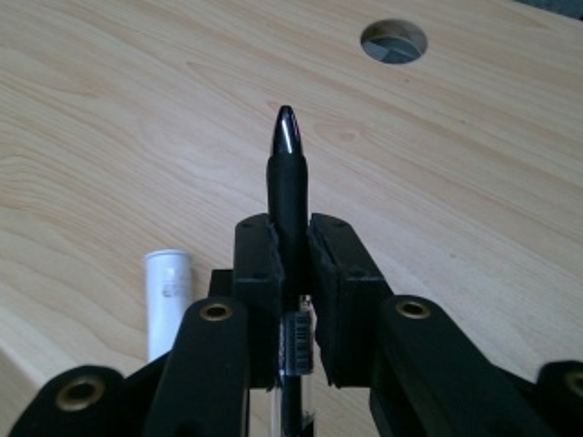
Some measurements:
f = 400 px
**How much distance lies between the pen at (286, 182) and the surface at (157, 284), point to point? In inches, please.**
4.9 inches

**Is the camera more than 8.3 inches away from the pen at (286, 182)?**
no

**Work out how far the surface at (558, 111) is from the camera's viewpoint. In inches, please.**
10.7 inches

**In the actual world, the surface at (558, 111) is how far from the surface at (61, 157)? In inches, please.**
13.0 inches

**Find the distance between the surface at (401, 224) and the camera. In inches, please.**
9.3 inches

